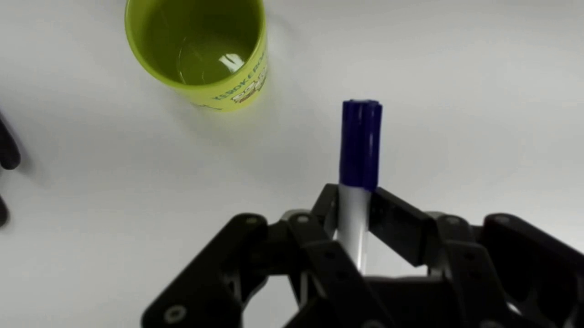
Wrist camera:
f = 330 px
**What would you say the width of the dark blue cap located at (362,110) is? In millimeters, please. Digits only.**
17

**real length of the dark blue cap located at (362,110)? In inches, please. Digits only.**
1.6

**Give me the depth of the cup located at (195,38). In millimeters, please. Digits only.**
290

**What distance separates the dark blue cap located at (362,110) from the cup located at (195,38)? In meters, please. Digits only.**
0.200

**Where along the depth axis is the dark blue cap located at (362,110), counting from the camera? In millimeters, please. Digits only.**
151

